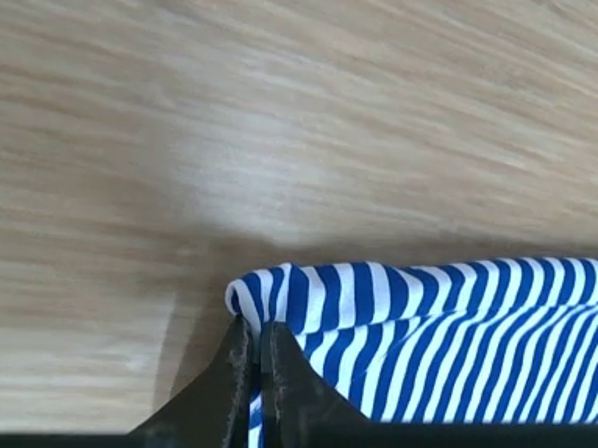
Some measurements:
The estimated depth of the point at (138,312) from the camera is 15.1 centimeters.
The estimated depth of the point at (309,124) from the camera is 15.3 centimeters.
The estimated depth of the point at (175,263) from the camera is 15.1 centimeters.
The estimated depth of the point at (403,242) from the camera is 18.0 centimeters.
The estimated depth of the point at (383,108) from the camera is 16.0 centimeters.
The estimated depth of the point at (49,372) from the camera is 14.7 centimeters.
